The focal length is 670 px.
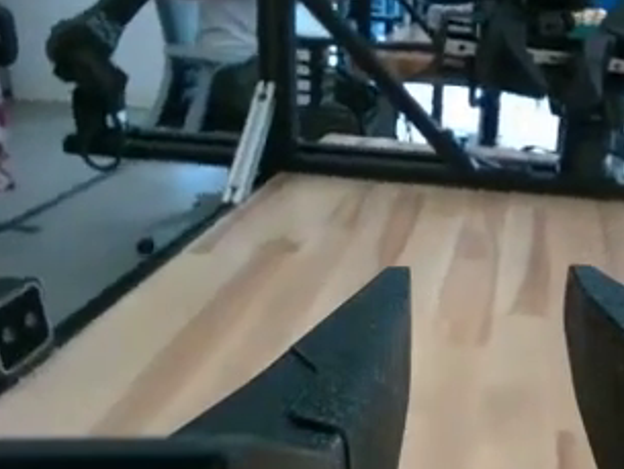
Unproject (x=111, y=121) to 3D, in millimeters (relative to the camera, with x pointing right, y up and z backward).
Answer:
(-250, 146, -908)

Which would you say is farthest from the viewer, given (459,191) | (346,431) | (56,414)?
(459,191)

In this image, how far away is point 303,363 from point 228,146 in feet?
2.55

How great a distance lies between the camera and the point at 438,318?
470 mm

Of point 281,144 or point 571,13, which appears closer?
point 571,13

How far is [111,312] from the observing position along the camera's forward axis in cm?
50.2

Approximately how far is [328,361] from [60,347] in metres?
0.42

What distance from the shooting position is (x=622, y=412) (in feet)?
0.25

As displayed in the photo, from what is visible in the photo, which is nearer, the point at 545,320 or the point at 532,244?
the point at 545,320

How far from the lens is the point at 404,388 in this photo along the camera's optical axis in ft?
0.32

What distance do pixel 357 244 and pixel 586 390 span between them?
510 mm

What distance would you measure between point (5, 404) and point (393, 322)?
37.9 cm

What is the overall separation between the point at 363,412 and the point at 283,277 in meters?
0.47

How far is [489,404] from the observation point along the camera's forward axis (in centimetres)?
37.9

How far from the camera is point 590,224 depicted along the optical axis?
629 mm

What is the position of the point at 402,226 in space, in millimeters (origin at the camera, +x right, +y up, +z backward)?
(88, 8, -639)

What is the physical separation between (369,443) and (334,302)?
428mm

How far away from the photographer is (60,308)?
20.10 inches

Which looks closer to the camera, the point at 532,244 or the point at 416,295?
the point at 416,295

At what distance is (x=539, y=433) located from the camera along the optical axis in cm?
35.1

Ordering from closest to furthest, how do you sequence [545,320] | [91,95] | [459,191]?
1. [545,320]
2. [459,191]
3. [91,95]

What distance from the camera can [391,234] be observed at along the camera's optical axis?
2.025ft

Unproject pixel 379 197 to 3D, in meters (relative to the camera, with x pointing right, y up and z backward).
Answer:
(0.075, 0.040, -0.720)
